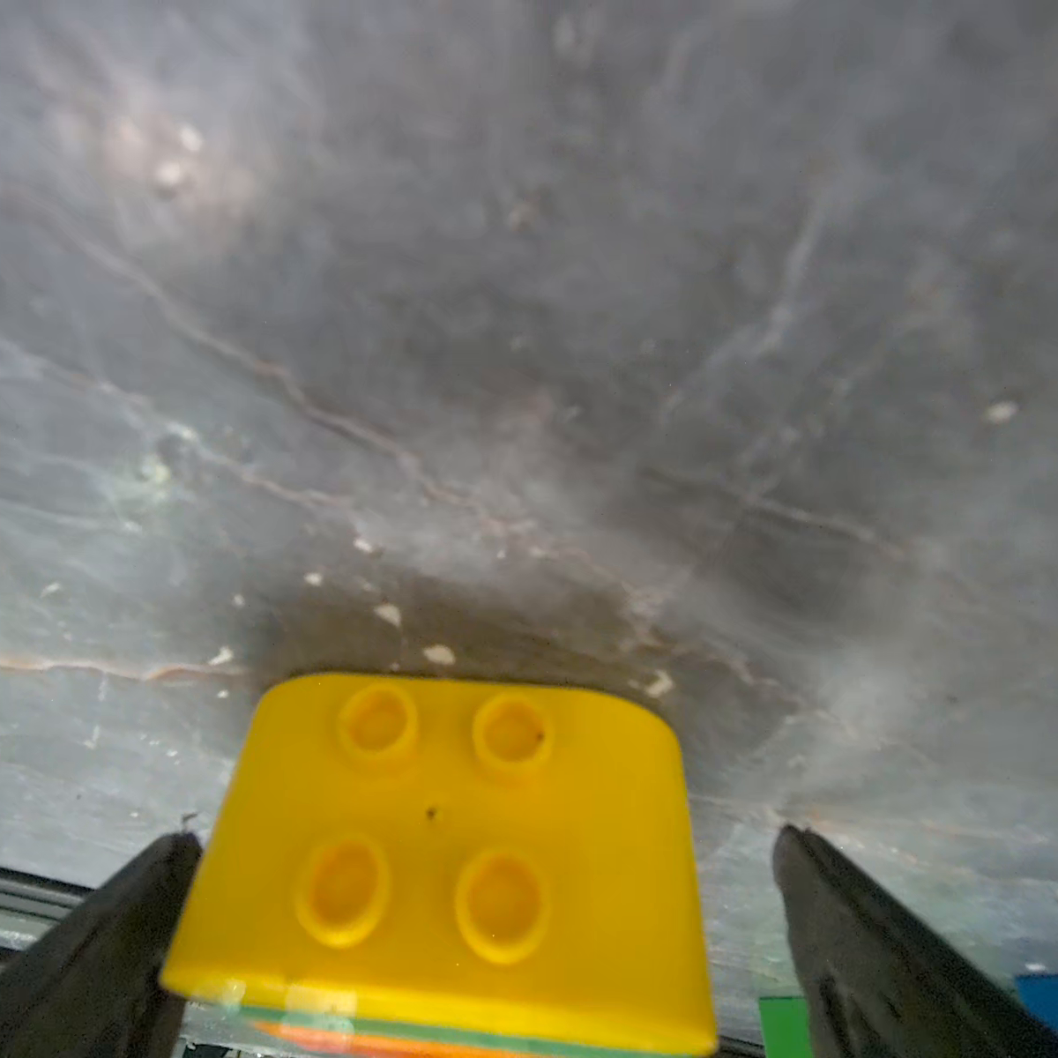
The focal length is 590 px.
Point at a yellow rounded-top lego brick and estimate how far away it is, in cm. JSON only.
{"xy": [447, 872], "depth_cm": 6.3}
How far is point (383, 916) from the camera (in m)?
0.061
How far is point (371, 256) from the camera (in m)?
0.041
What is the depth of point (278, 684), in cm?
8.3
